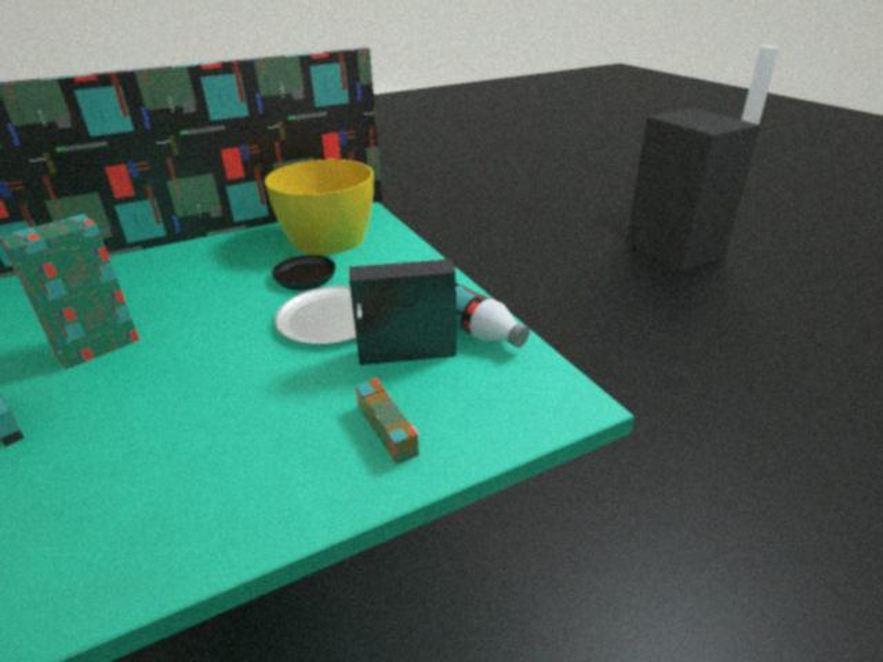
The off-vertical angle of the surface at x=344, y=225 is 14 degrees.
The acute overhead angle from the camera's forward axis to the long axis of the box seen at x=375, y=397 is 28 degrees.
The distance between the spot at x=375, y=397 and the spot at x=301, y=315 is 10.7 in.
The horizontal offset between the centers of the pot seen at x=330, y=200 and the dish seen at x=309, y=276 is 6.0 in.
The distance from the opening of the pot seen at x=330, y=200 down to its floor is 4.6 in.
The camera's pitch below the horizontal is 33 degrees.
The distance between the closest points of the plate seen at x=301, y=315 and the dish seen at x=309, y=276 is 0.6 in.
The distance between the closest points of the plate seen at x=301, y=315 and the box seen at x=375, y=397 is 4.9 in.
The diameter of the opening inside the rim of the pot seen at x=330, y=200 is 7.3 in.
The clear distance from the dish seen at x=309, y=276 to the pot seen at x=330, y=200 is 1.0 in.
